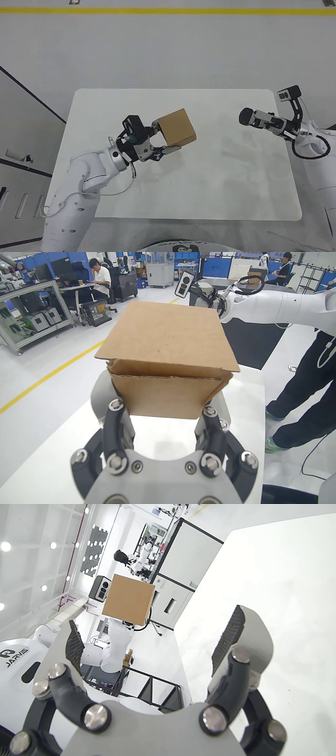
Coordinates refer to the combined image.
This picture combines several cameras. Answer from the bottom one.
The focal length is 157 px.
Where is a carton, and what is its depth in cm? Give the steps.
Pixel: (128, 599)
Opposite edges: (107, 593), (150, 606)
Apparent size = √((150 − 107)² + (606 − 593)²) = 45 px
Real size ≈ 8.4 cm
Depth = focal length × real size / apparent size = 157 × 8.4 / 45 = 29.3 cm
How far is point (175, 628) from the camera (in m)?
0.886
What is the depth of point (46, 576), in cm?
468.3
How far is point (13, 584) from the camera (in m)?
3.737
